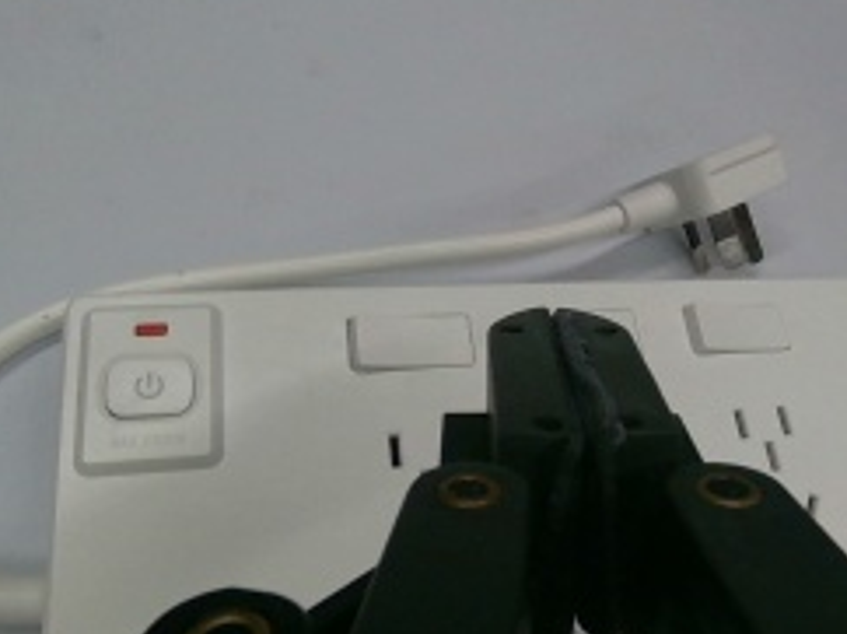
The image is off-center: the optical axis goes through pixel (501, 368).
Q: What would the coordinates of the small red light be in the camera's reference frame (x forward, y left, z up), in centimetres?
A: (16.9, 7.7, 0.8)
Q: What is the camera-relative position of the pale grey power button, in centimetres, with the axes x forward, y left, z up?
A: (16.3, 7.6, -0.3)
